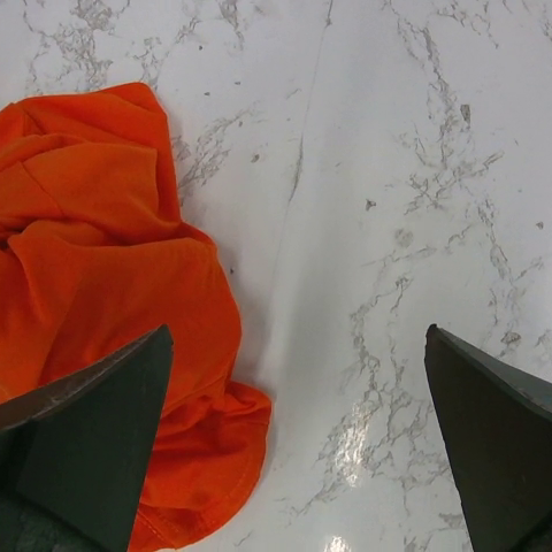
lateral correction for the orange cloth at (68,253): left
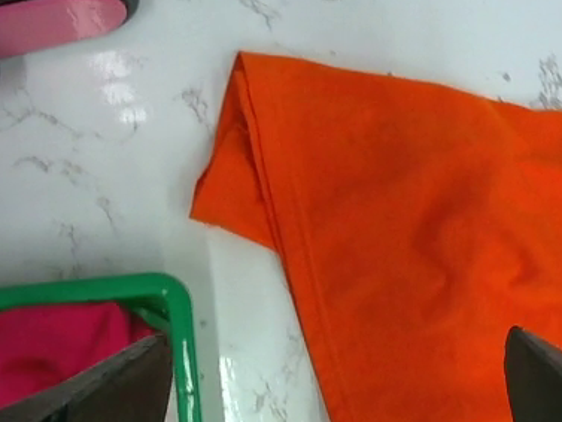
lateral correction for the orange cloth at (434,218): right
